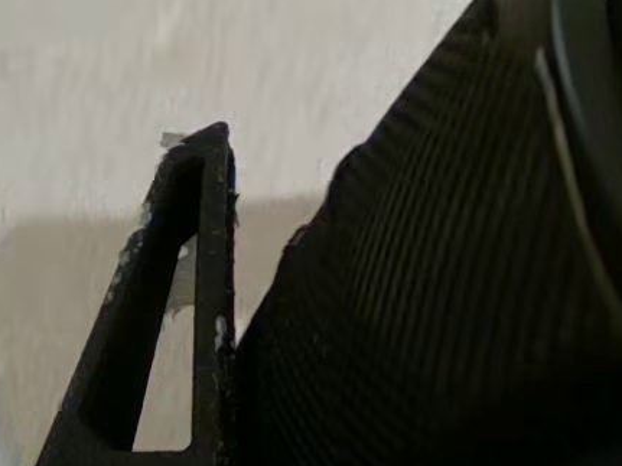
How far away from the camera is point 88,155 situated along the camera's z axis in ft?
1.020

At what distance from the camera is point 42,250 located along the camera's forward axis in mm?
304

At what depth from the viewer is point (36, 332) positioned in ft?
0.971

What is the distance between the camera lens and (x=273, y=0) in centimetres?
31.1

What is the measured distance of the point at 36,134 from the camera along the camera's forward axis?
314mm

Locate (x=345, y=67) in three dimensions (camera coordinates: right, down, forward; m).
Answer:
(0.011, -0.054, 0.302)

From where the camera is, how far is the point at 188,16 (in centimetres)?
31.5

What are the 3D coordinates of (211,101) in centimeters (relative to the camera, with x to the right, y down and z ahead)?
(-3.3, -4.4, 30.6)

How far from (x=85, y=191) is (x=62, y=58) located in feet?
0.162

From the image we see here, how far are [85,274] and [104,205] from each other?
24mm

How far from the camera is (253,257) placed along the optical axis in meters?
0.282

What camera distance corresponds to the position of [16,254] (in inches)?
11.95

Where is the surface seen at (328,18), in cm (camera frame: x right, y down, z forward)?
(0.5, -7.1, 30.8)

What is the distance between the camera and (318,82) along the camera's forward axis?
0.302 metres
